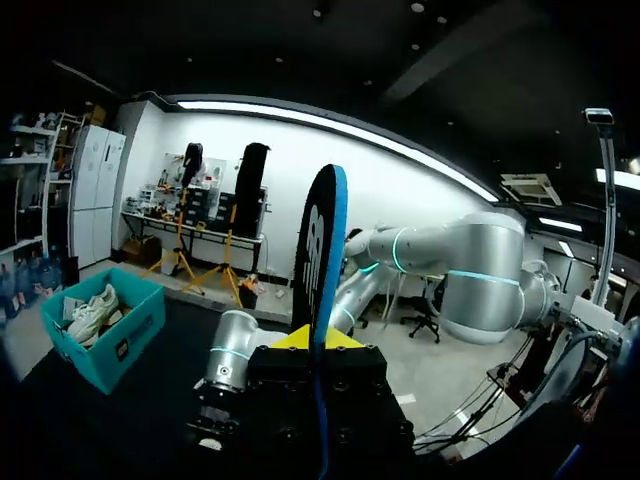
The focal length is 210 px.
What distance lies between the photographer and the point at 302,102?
245.0cm

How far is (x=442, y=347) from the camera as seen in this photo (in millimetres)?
2263

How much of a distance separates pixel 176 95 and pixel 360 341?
4.373 metres

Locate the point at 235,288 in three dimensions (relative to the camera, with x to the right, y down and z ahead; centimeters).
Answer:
(-92.3, 48.3, 220.8)

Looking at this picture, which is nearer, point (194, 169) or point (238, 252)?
point (194, 169)

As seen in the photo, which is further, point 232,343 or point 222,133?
point 222,133

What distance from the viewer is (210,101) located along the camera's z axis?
2125 millimetres

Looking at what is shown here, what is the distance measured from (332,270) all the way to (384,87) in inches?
120.14

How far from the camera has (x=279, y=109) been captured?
236.2cm

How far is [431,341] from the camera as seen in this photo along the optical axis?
2.388 meters

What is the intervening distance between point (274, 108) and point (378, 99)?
4.762 feet

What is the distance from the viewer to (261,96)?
234.1 centimetres

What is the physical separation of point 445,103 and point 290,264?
3.419m

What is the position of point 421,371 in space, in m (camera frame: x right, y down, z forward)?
(1.085, 1.324, 1.735)

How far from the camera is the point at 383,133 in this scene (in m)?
2.667

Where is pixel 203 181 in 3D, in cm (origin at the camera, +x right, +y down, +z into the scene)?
(-171.0, -95.4, 272.6)

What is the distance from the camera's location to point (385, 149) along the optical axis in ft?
9.952

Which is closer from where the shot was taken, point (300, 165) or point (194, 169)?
point (194, 169)

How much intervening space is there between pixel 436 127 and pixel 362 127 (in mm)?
1373

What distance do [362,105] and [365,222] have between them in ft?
5.899

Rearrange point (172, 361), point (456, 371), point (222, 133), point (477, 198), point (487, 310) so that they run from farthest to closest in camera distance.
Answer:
1. point (477, 198)
2. point (222, 133)
3. point (456, 371)
4. point (172, 361)
5. point (487, 310)

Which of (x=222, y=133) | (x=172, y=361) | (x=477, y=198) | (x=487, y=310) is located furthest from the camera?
(x=477, y=198)

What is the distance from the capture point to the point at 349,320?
0.507 meters
